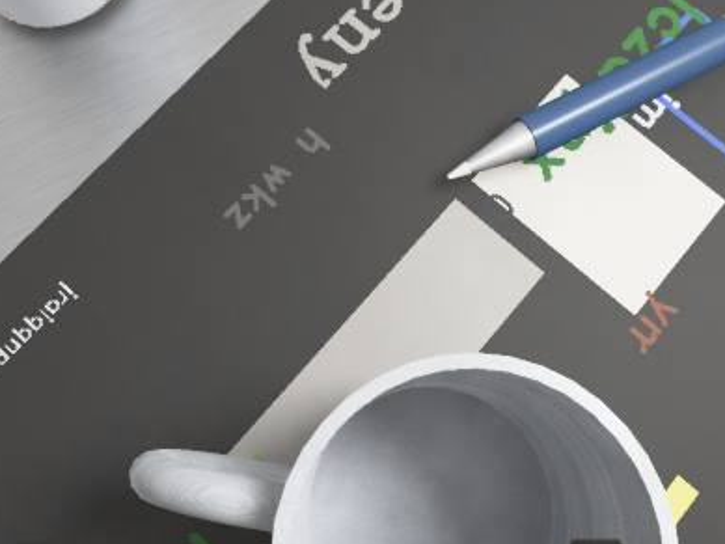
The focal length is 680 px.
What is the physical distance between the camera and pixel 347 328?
0.683ft

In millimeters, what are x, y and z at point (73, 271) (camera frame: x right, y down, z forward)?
(-89, 0, 210)

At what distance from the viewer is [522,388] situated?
0.15 metres

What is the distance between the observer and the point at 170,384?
203 millimetres

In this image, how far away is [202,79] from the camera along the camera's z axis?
0.23 metres

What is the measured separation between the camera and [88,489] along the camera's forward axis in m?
0.20

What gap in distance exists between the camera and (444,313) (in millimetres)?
210

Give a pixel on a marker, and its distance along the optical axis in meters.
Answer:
[621, 90], 0.212 meters

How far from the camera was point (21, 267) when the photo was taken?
210 mm

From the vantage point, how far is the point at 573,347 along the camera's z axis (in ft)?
0.68
